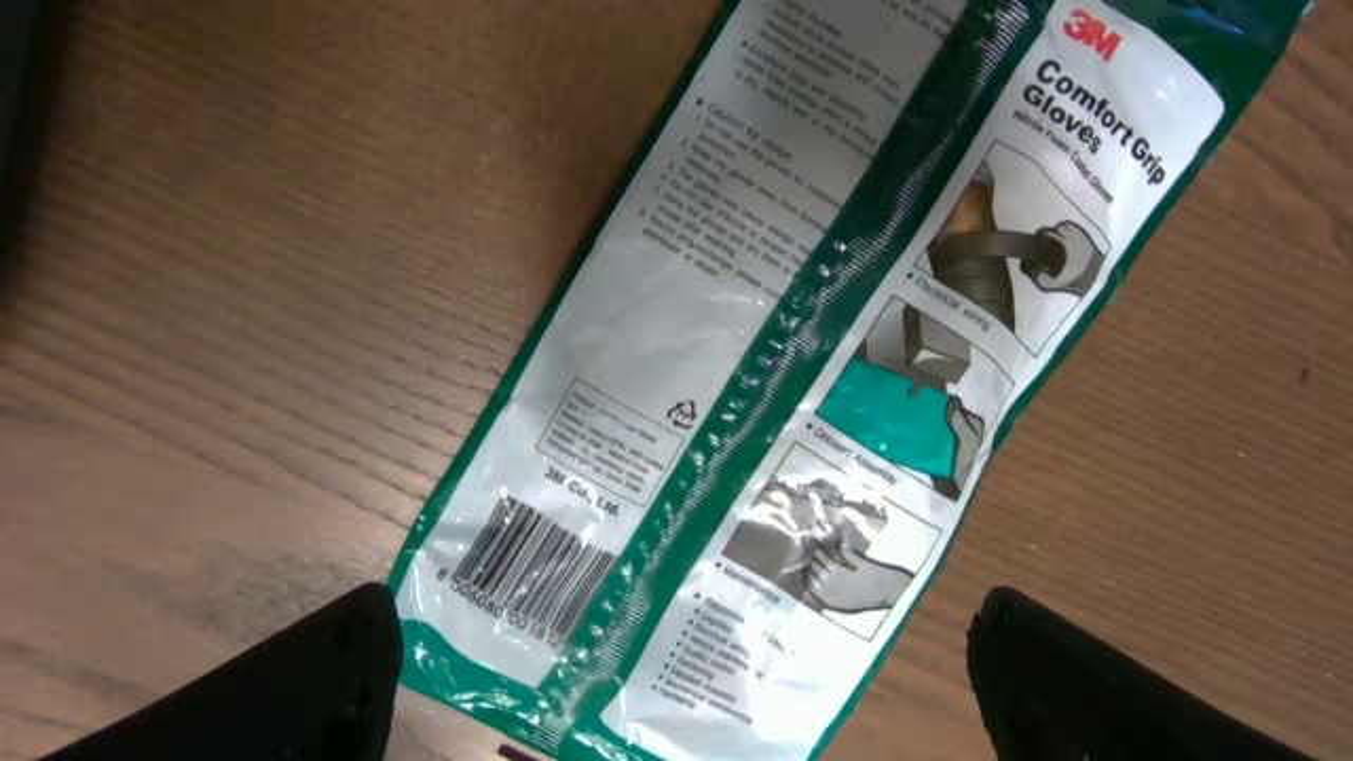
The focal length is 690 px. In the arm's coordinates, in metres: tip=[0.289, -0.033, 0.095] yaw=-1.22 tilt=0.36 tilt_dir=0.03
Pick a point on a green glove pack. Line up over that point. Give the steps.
Green glove pack: at (846, 360)
Spot straight below the gripper: (638, 464)
Error right in the image ~ 0.055 m
Error up in the image ~ 0.029 m
Image right, in the arm's axes = (cos(yaw), sin(yaw)) = (cos(-1.22), sin(-1.22)) = (0.344, -0.939)
Image up, in the arm's axes = (-sin(yaw), cos(yaw)) = (0.939, 0.344)
Move = error right * image right + error up * image up = 0.055 * (0.344, -0.939) + 0.029 * (0.939, 0.344) = (0.046, -0.042) m
Target = tip + move = (0.289, -0.033) + (0.046, -0.042) = (0.335, -0.075) m
Length of the move = sqrt(0.046**2 + (-0.042)**2) = 0.062 m
Lined up before the move (within 0.02 m)? 0.062 >= 0.02, so no
